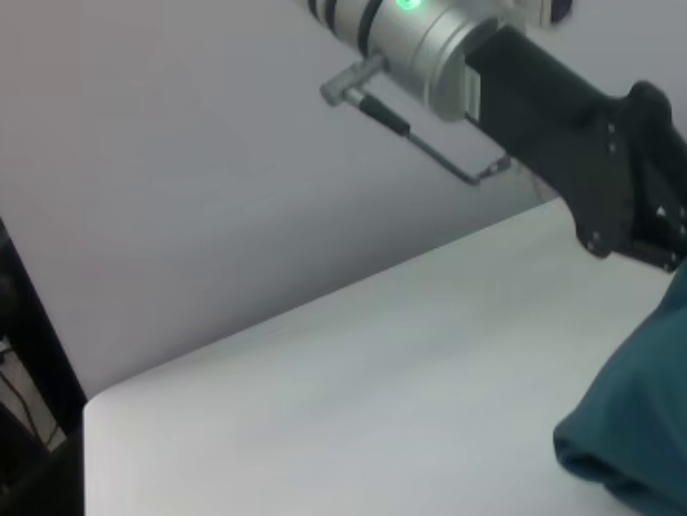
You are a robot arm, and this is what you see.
Estimate depth: the point at (312, 266). Answer in centimetres.
93.1 cm
How far back from the lens is the point at (678, 232), in centimetres?
46.0 cm
How far apart, point to point, are the point at (282, 293) and the point at (678, 232), in centimetres?
49.7 cm
If you measured straight from the point at (312, 266) to the point at (29, 222) with a ruler, what would you get, in centimetres?
21.2 cm
What's the depth of the point at (18, 12) in this frame, in centimetres?
84.3 cm
Measure the point at (234, 151) to the point at (18, 12), straight line. Answer in centimetres.
17.8 cm
distance camera the point at (234, 151)
Answer in centimetres.
90.1 cm
Find the depth of the point at (268, 165). Answer in centimetres.
91.2 cm
